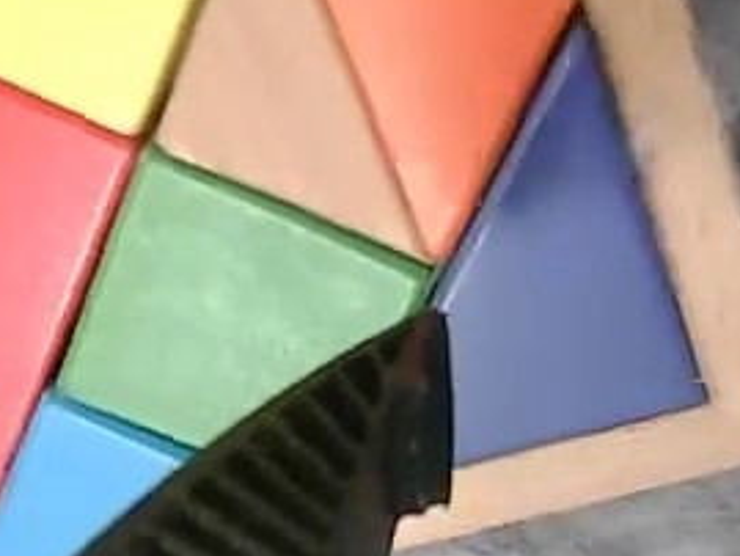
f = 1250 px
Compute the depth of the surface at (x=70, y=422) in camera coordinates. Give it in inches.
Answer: Maybe 6.4 in.
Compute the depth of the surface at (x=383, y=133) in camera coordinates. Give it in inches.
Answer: Maybe 5.5 in.
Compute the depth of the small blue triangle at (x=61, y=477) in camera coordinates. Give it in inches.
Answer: Maybe 6.6 in.
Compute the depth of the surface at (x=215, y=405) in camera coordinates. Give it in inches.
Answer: Maybe 6.2 in.
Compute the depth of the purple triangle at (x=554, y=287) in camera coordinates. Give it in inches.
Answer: Maybe 5.7 in.
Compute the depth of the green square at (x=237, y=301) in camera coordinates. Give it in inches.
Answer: Maybe 5.9 in.
